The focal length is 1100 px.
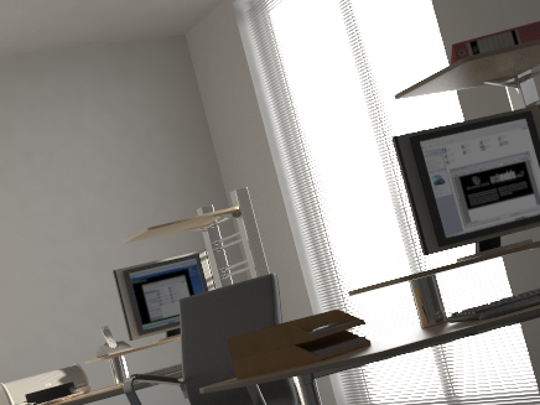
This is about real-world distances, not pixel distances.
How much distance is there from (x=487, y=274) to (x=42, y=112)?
3290mm

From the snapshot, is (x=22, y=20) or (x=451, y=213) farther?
(x=22, y=20)

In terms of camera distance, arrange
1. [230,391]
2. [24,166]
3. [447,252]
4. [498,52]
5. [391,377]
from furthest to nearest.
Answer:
[24,166] > [391,377] > [447,252] > [230,391] > [498,52]

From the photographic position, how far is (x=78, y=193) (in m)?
7.41

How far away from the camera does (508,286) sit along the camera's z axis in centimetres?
562

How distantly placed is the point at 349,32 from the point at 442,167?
3.09m

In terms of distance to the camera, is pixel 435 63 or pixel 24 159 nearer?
pixel 435 63

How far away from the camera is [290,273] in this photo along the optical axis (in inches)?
286

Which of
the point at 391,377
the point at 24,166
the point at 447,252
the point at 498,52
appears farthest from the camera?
the point at 24,166

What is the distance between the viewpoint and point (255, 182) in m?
7.46

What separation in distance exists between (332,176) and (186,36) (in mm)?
1891

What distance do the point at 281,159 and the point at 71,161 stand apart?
1423mm

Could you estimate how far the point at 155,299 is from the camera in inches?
227

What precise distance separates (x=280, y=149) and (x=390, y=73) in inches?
56.3

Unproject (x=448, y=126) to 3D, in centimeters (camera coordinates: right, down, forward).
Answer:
(55, -23, 338)

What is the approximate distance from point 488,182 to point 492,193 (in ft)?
0.12

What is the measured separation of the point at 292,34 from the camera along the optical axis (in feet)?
22.4

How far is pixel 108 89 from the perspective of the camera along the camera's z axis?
25.1ft

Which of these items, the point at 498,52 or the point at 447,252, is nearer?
the point at 498,52

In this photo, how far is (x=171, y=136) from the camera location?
779cm

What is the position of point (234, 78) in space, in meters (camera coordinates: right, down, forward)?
(-0.24, -0.84, 7.45)

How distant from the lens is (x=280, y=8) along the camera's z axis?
6936 millimetres

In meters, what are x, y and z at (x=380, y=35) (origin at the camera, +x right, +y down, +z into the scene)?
(0.61, -0.91, 5.99)
